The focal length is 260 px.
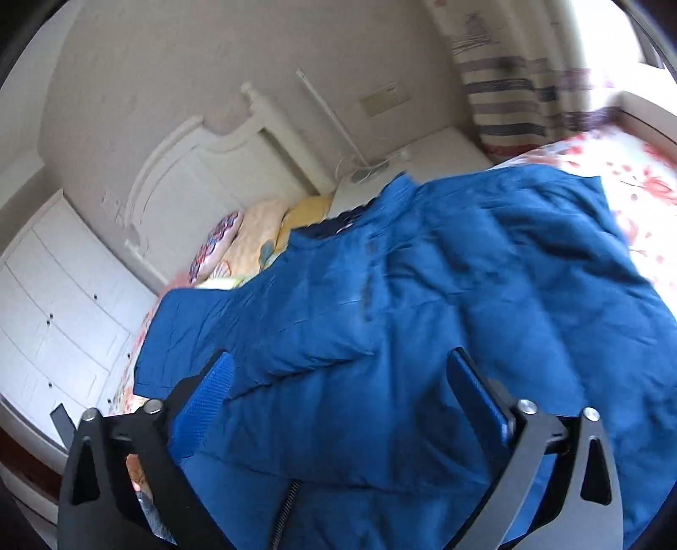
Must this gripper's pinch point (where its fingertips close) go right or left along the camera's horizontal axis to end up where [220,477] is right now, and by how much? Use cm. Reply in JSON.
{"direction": "left", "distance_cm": 11.3}

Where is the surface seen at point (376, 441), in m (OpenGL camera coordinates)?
(0.021, -0.097, -0.135)

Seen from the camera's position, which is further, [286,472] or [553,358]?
[286,472]

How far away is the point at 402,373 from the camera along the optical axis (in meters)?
0.158

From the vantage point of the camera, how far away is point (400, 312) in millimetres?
190

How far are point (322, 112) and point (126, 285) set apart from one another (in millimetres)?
2124

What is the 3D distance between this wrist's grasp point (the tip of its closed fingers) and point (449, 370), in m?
0.054

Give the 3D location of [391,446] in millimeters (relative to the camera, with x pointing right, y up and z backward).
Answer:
(29, -97, -127)

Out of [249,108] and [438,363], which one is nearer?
[438,363]

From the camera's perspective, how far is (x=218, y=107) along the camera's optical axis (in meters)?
0.827

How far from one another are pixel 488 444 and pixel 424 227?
0.199 m

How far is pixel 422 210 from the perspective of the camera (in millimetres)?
249

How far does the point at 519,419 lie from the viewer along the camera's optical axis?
0.195 ft

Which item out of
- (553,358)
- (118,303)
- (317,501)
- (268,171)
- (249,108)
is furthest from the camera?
(118,303)

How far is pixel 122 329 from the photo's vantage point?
160.6 centimetres

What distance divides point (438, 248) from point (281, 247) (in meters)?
0.786

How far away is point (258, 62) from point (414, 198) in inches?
36.22

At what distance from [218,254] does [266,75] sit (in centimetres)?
71.8

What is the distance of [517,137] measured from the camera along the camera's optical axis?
478 millimetres

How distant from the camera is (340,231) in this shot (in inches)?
11.98

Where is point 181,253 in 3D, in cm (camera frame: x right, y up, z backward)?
(-102.0, 16.8, -144.9)

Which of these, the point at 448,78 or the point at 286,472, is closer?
the point at 286,472

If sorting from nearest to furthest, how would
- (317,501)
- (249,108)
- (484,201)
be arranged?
(317,501) < (484,201) < (249,108)

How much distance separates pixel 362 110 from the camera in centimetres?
80.7

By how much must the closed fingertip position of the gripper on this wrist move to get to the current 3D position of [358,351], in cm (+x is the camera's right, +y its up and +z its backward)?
(1.1, -1.3, -4.8)

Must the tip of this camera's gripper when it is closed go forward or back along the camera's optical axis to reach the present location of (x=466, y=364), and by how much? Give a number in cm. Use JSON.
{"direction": "back", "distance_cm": 3.8}

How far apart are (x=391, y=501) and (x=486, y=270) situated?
160 millimetres
